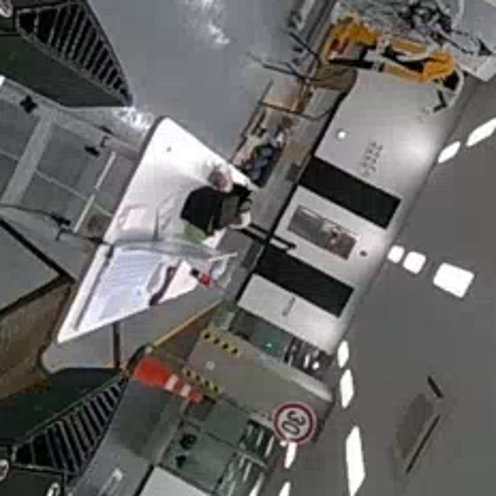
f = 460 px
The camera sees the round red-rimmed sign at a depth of 505 cm.
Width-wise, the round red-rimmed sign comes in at 47 cm.
